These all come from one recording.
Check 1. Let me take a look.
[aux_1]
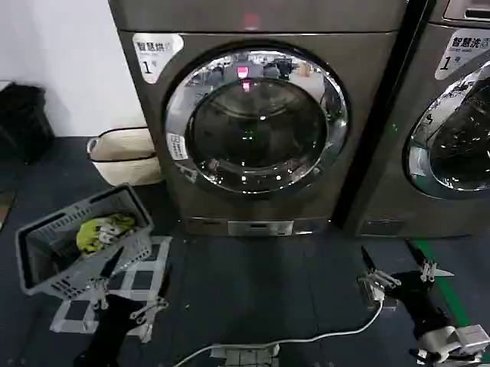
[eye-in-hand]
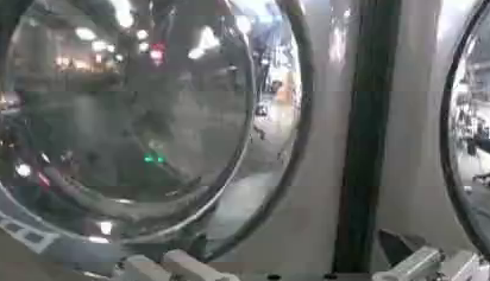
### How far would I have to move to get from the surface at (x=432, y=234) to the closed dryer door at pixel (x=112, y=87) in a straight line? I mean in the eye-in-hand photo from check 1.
53.9 centimetres

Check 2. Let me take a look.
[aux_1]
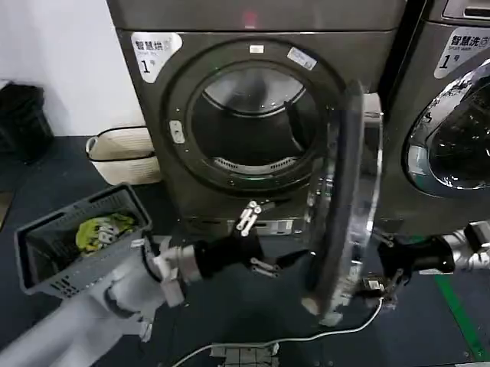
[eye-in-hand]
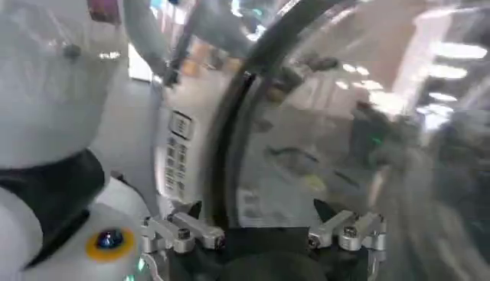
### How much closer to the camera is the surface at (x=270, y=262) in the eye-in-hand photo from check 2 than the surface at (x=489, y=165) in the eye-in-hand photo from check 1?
36.6 centimetres

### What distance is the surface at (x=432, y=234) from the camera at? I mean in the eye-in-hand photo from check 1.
56.6 centimetres

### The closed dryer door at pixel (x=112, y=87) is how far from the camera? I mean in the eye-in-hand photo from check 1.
61.3 centimetres

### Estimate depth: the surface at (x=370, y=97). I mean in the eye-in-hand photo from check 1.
58.9 centimetres

